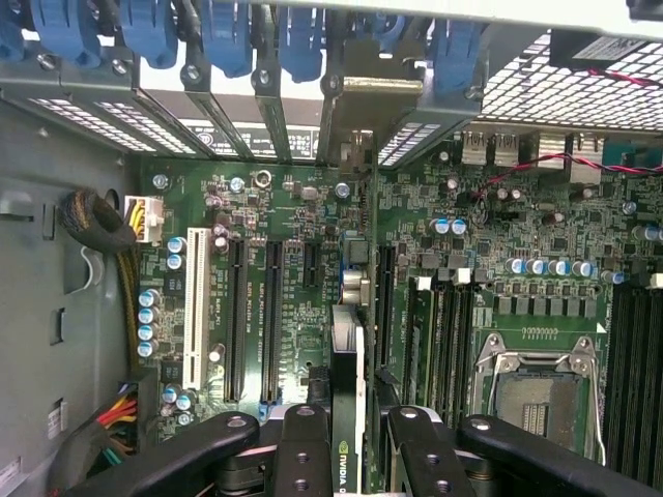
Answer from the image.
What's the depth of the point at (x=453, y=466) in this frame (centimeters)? Relative to the camera, the point at (x=453, y=466) sits at a depth of 8.0 cm.
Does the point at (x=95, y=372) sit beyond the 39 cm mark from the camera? no
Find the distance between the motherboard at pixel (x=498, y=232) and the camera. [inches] The z-distance from the camera to the motherboard at pixel (x=498, y=232) is 9.3 in.
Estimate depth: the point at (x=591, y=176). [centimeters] The distance between the lens and the point at (x=591, y=176) is 20.6 cm.
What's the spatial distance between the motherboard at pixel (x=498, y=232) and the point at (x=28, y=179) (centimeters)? A string stretched from the motherboard at pixel (x=498, y=232) to the point at (x=28, y=179) would measure 22.5 cm.
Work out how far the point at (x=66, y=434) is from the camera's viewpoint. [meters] In this image, the depth of the point at (x=66, y=434) is roughly 0.174 m.
